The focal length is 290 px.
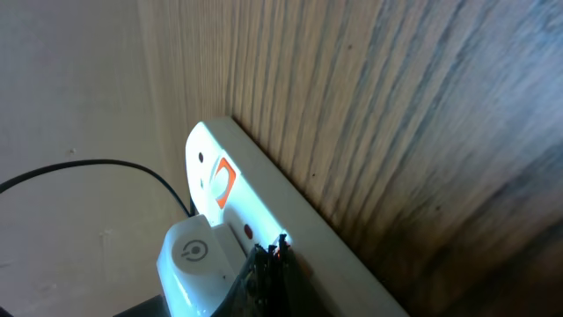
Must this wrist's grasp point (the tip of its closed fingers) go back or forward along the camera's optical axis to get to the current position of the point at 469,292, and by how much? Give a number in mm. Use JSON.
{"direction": "back", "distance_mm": 27}

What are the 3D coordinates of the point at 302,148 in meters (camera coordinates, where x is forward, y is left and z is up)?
(0.113, -0.009, 0.004)

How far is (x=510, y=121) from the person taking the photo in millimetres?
54

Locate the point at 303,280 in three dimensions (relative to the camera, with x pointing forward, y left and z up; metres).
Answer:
(0.069, -0.006, -0.030)

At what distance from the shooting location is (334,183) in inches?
3.99

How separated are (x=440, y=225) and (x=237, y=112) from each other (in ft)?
0.38

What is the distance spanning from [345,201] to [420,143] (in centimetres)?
3.6

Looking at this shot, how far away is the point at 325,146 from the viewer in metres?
0.10

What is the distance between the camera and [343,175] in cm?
9.6

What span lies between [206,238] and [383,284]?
6.7 centimetres

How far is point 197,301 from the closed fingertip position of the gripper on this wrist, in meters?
0.03

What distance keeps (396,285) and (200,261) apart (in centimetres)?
6.8

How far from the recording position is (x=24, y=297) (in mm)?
504

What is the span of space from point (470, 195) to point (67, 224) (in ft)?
1.84

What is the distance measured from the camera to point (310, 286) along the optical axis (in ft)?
0.22

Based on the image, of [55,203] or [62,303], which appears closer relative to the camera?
[55,203]

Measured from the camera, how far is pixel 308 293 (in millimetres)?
63

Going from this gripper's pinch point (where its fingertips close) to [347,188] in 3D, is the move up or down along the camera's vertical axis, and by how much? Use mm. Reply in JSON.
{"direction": "up", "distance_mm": 24}

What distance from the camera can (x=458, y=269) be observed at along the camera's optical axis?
69 mm

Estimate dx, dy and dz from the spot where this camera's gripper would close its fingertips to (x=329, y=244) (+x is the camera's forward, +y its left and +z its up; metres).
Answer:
(0.006, -0.018, 0.004)

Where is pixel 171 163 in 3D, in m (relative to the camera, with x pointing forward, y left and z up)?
(0.362, 0.136, -0.008)

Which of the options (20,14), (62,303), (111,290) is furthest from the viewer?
(111,290)

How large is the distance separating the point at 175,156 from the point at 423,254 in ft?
1.01

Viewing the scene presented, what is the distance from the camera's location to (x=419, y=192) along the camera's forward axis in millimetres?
74

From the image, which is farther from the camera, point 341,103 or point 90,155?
point 90,155

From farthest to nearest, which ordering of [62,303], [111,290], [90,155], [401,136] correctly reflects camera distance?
[111,290] → [62,303] → [90,155] → [401,136]

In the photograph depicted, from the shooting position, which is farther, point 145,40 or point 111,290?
point 111,290
